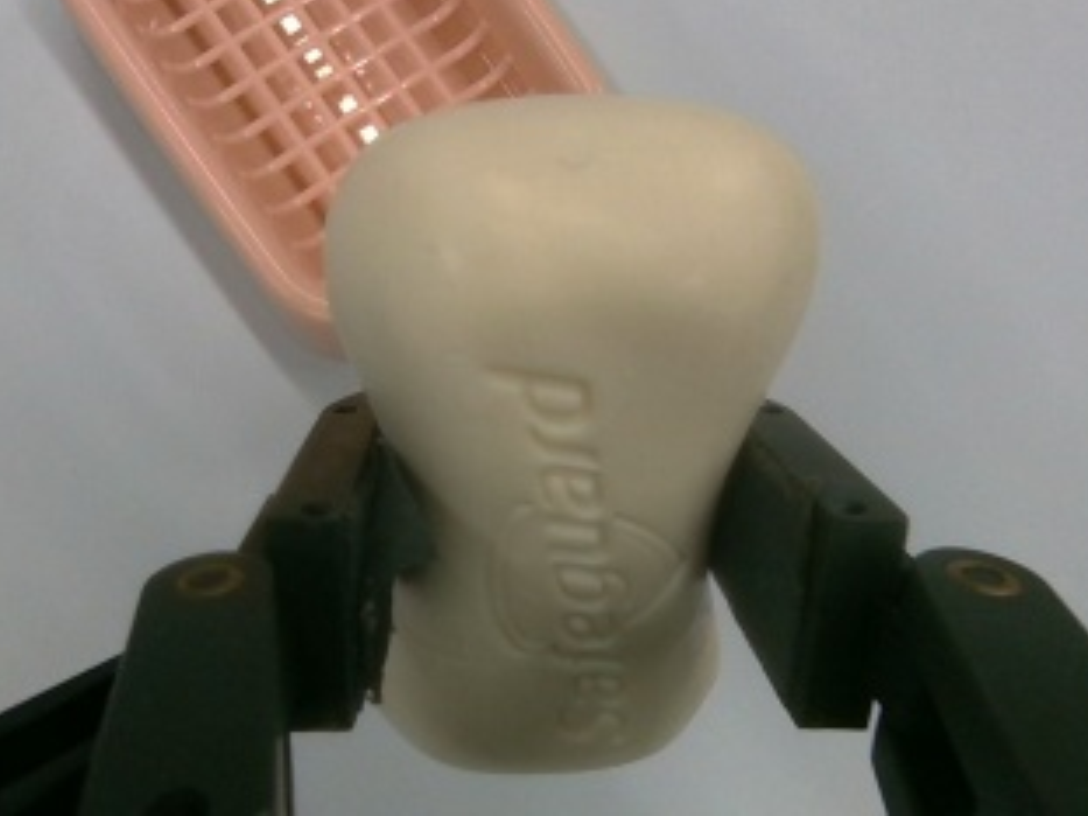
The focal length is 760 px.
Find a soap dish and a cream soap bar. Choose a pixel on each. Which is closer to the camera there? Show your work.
Soap dish: at (267, 68), depth ≈ 17.4 cm
Cream soap bar: at (571, 236), depth ≈ 7.3 cm
Depths: 7.3 < 17.4
Closer to the camera: cream soap bar
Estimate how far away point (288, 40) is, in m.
0.176
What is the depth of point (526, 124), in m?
0.080
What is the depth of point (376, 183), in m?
0.081
